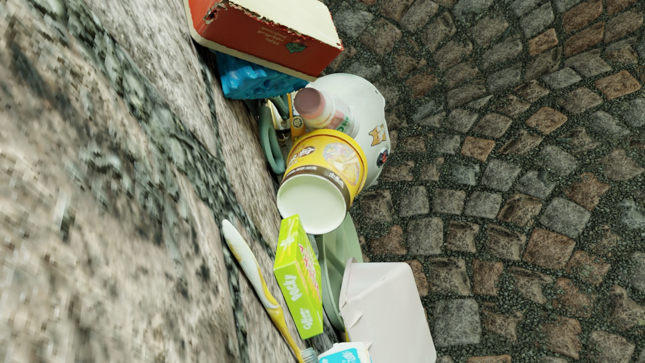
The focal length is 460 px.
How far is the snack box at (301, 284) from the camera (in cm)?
53.1
